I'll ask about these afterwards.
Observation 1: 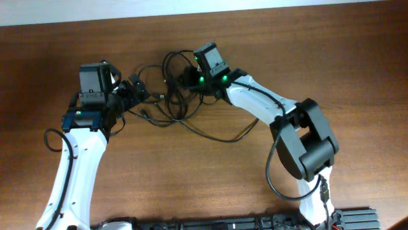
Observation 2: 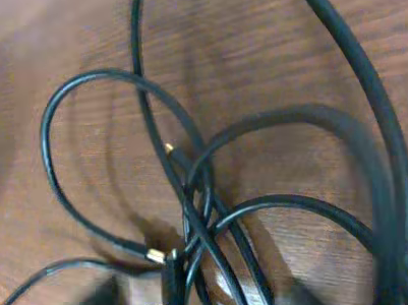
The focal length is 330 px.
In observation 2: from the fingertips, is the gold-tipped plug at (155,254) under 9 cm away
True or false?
false
